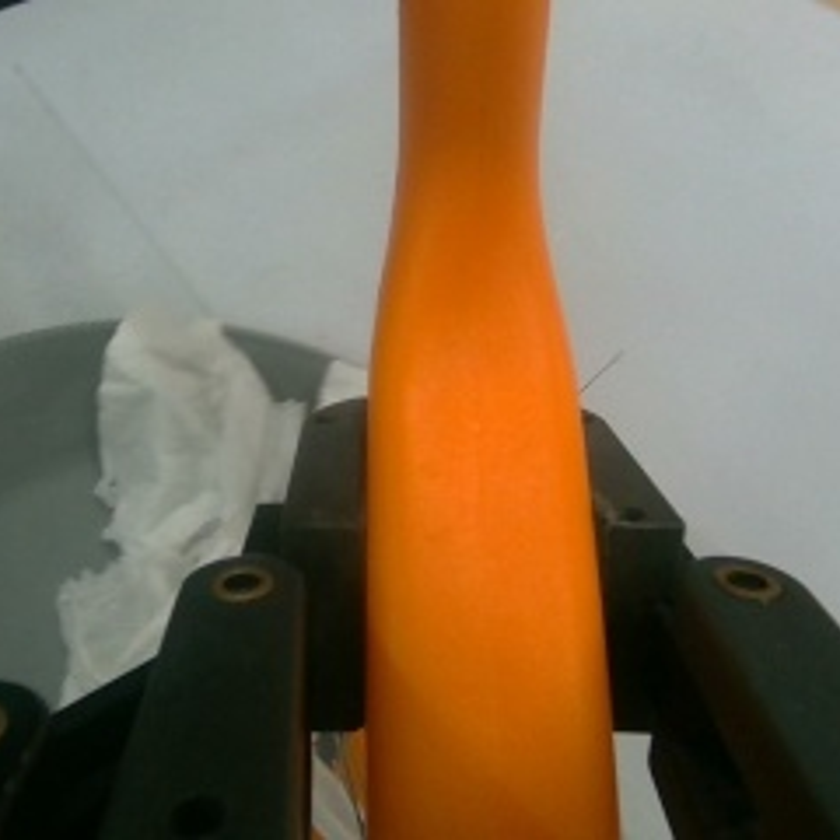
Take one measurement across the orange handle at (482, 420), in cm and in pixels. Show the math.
True size ≈ 2.3 cm
Edge pixels: (372, 420), (579, 420)
Size in pixels = 579 - 372 = 207 px
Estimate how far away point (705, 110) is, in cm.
29.0
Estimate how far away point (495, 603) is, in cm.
7.2
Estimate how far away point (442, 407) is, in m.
0.082
